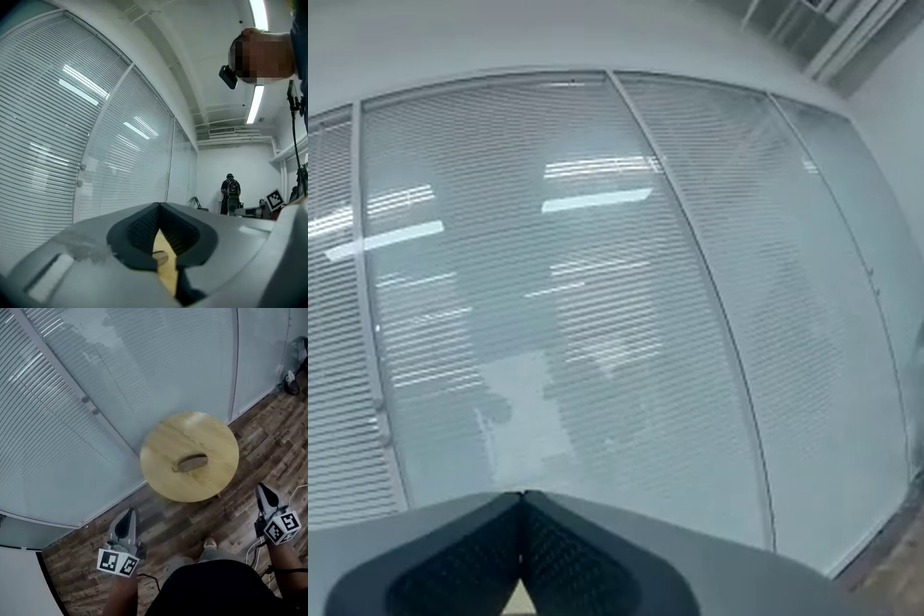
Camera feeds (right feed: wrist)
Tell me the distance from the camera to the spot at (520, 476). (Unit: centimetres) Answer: 72.8 cm
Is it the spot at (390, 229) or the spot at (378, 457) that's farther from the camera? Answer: the spot at (390, 229)
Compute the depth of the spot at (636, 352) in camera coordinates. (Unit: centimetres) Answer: 95.2 cm
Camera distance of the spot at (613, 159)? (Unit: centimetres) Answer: 115.0 cm
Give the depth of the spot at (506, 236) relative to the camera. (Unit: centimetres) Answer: 92.1 cm
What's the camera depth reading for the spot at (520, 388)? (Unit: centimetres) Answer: 80.2 cm
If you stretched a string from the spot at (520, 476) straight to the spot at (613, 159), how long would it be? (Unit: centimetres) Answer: 113.3 cm
